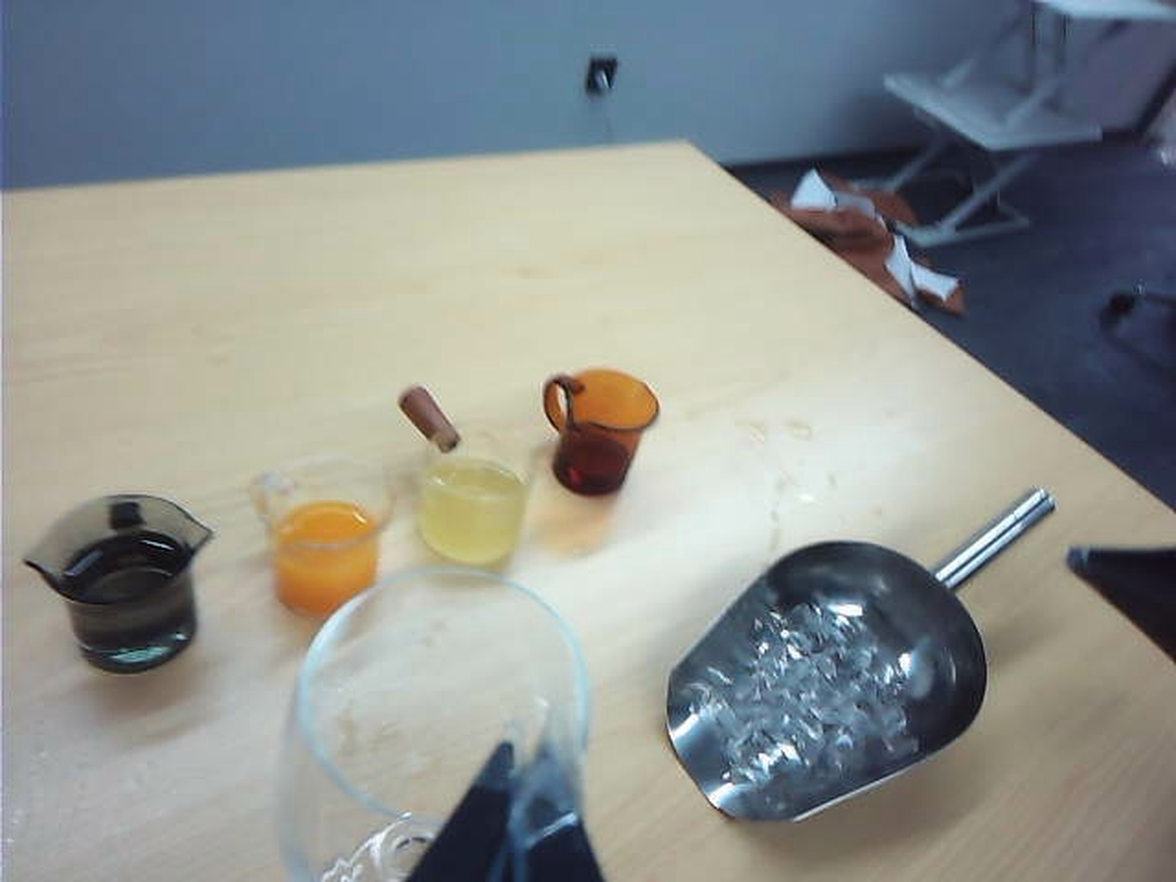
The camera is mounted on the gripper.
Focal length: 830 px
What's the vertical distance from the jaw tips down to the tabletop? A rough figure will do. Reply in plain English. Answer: I'd estimate 0.28 m.
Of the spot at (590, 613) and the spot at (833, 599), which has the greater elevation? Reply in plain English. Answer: The spot at (833, 599) is higher.
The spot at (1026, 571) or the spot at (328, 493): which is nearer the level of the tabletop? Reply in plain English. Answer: It's the spot at (1026, 571).
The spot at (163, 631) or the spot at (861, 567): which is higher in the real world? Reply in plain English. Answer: The spot at (861, 567) is higher.
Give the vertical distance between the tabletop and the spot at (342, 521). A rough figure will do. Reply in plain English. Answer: Its height is 0.04 m.
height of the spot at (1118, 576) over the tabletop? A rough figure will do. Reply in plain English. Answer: It's 0.11 m up.
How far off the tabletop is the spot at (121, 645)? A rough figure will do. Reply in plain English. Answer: Its height is 0.02 m.
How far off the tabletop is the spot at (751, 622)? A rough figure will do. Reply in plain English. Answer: It's 0.02 m up.
